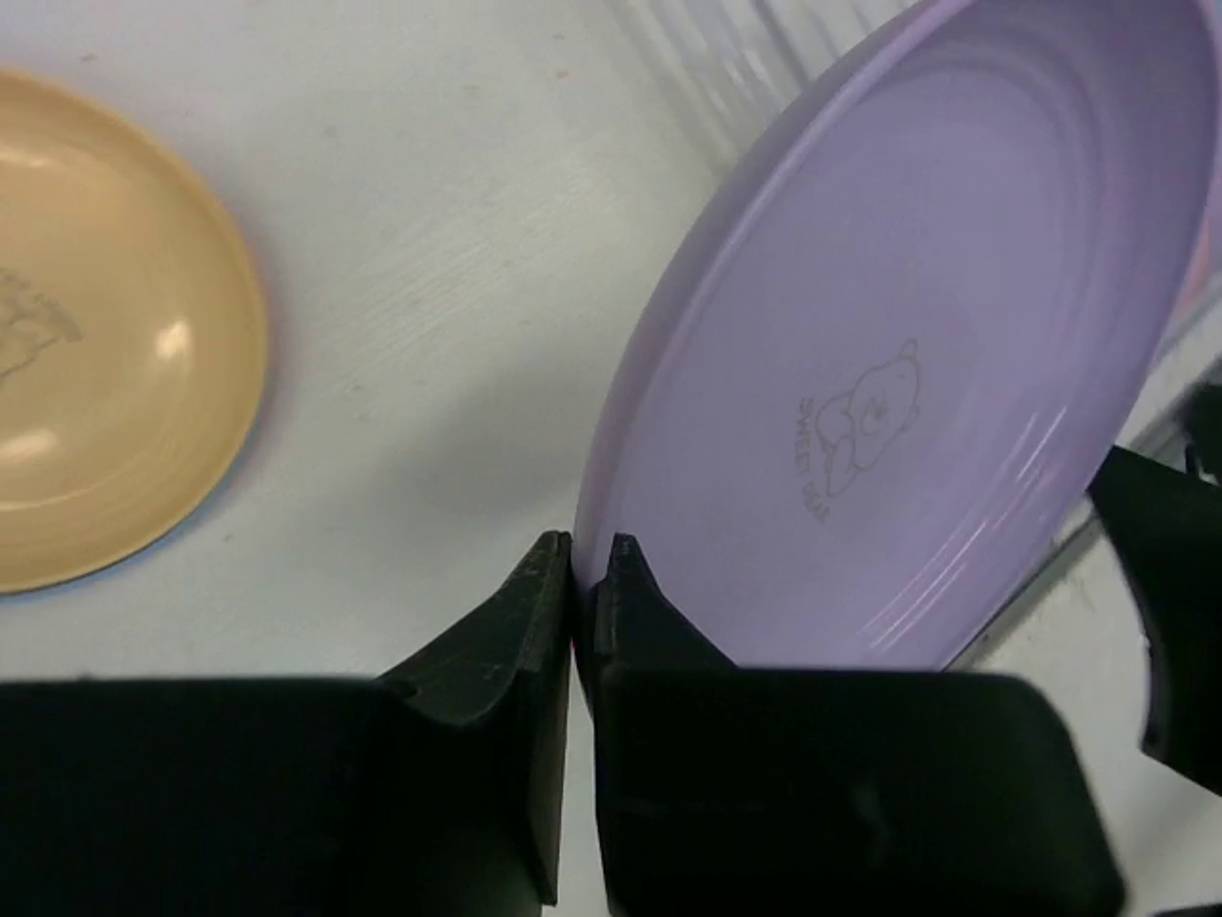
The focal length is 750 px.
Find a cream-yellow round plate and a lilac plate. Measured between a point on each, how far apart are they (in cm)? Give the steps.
Cream-yellow round plate: pixel (134, 316), depth ≈ 32.9 cm
Lilac plate: pixel (892, 344), depth ≈ 19.5 cm
Gap in the image plane ≈ 28.9 cm
Depth gap = 32.9 − 19.5 = 13.4 cm
Distance = √(gap in the image plane² + depth gap²) = √(28.9² + 13.4²) = 31.9 cm
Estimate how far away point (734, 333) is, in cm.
16.1
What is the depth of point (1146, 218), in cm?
19.2
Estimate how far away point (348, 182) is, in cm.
35.9
